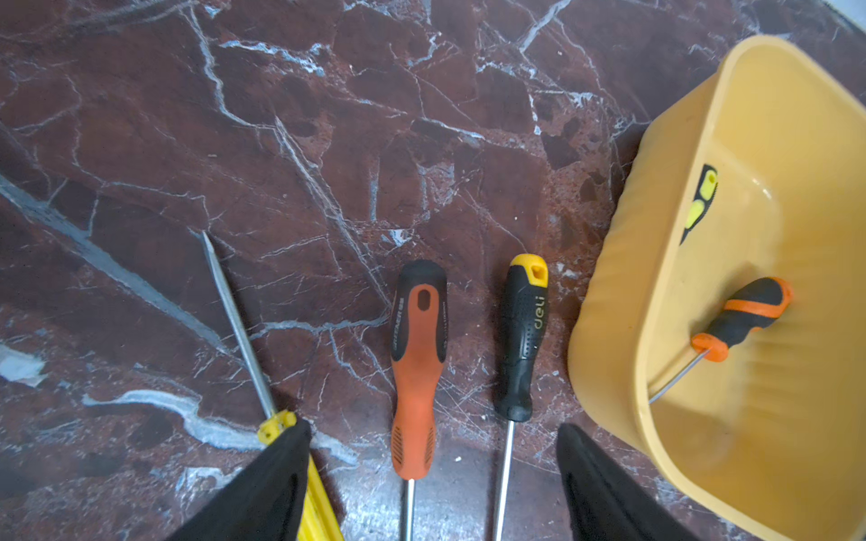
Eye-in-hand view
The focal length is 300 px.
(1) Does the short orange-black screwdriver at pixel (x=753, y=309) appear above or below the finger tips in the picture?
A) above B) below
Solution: A
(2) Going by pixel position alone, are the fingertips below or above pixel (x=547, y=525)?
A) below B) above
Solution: B
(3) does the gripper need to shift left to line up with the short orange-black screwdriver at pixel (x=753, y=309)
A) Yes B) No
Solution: B
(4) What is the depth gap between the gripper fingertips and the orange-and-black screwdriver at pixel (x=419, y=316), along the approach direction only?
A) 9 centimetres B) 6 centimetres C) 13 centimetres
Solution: B
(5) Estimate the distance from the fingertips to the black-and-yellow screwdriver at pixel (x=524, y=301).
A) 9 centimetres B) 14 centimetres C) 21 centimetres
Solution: A
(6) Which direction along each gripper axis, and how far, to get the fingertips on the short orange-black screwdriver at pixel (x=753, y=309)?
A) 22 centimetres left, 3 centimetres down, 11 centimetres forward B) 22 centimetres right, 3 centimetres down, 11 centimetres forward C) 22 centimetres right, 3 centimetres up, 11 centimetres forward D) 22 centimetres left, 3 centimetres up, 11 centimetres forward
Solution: B
